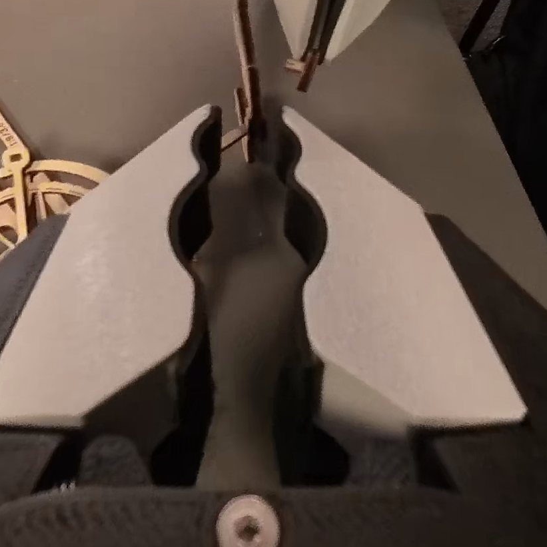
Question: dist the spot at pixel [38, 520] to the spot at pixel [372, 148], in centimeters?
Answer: 17.1

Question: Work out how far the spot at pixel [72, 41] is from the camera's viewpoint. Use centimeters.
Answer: 19.9

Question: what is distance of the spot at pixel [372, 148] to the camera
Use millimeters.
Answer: 199

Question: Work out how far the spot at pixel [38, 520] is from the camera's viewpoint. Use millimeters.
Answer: 56

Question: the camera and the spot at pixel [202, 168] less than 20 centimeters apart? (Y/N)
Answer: Y

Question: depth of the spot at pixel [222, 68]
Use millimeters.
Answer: 204

